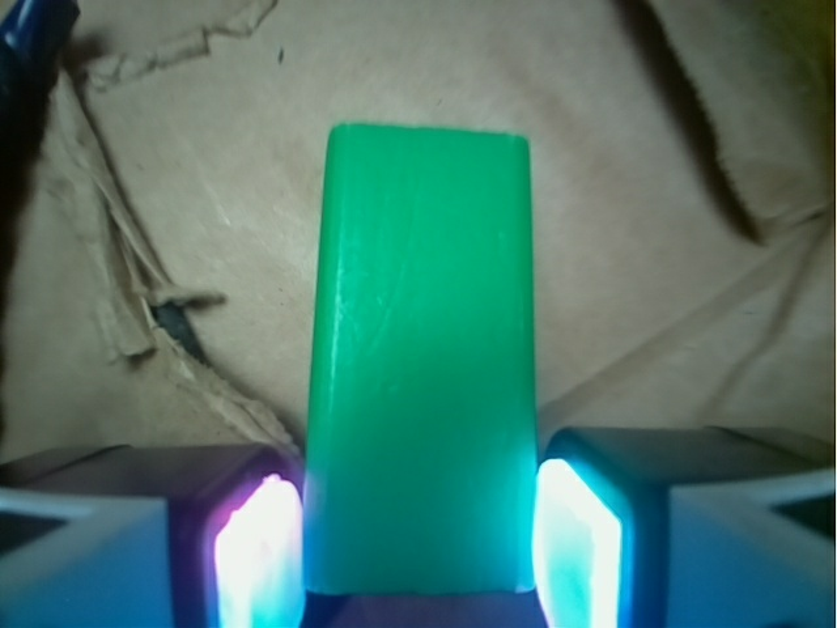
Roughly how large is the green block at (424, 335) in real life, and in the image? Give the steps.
Actual size ≈ 6.4 cm
Endpoints: (417, 593), (431, 129)
Size in the image = √((431 - 417)² + (593 - 129)²) = 464 px
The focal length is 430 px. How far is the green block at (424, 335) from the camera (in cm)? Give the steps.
Distance = focal length · actual size / size in the image = 430 · 6.4 / 464 = 5.9 cm
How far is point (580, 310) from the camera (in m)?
0.079
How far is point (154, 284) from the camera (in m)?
0.071
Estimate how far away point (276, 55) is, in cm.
7.8
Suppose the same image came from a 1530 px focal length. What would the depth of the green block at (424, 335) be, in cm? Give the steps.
Distance = focal length · actual size / size in the image = 1530 · 6.4 / 464 = 21.1 cm
